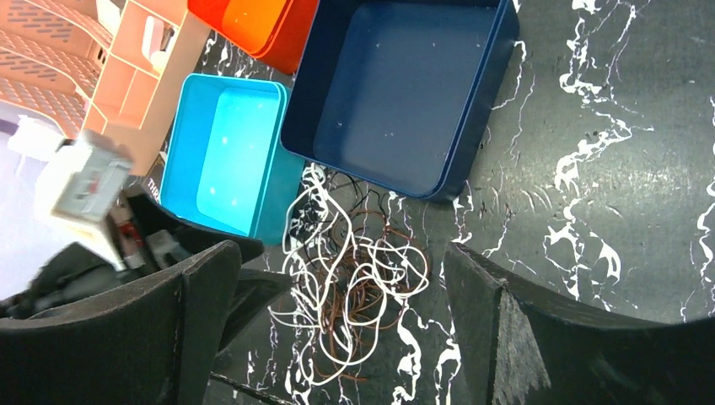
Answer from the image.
Input: Along the optical axis, what's the offset from the spot at (163,304) to the spot at (690,151) (cm)?
Output: 16.3
Input: Is the spot at (241,290) further away from the camera than the spot at (457,209)?
Output: No.
Input: Which one is more distant from the lens: the spot at (460,26) or the spot at (345,195)?
Output: spot at (345,195)
Input: Tell me if the spot at (460,380) is beyond 58 cm from the camera.
Output: No.
Input: Estimate the distance that separates the spot at (241,290) and the spot at (345,195). Use cm.
Output: 16.8
